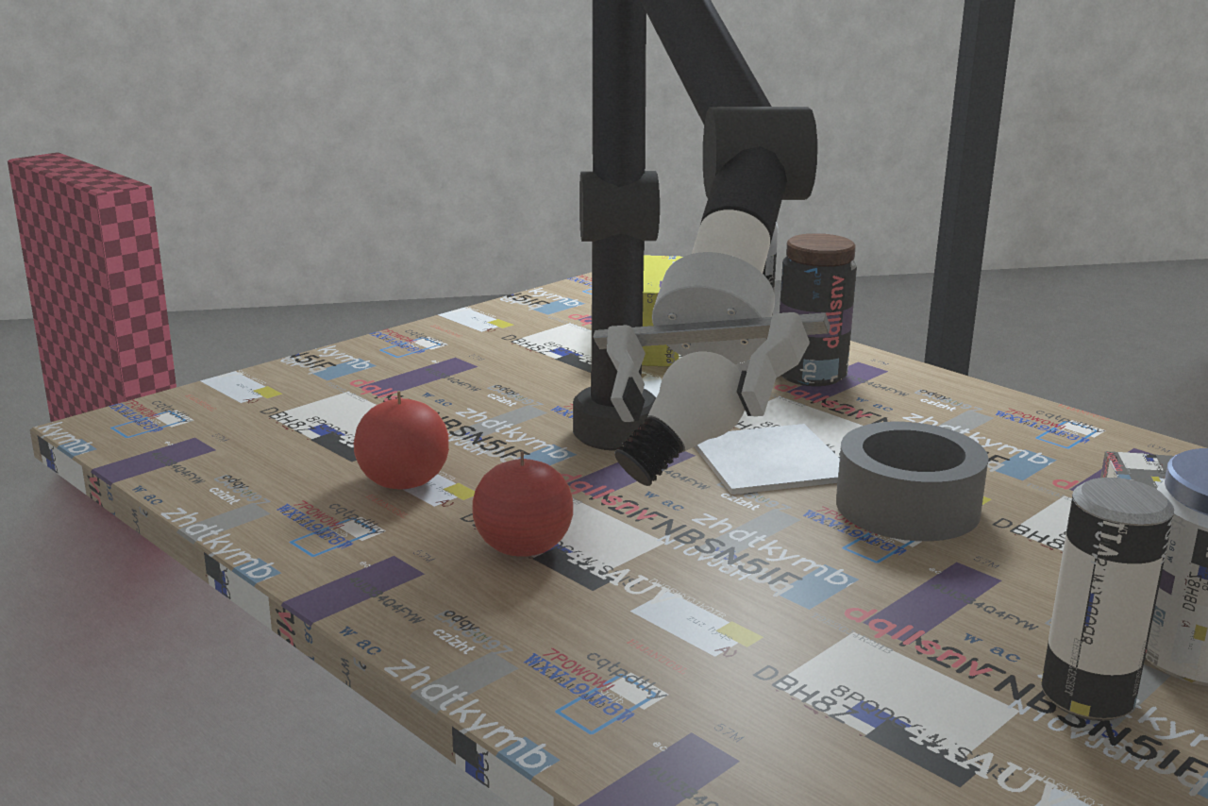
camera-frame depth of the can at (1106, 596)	28 in
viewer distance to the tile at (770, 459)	42 in
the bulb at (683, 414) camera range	26 in
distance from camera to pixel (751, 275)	27 in
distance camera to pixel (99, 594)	86 in
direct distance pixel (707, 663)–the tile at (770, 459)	12 in
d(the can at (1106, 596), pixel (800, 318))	9 in
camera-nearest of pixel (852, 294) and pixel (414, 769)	Pixel (852, 294)
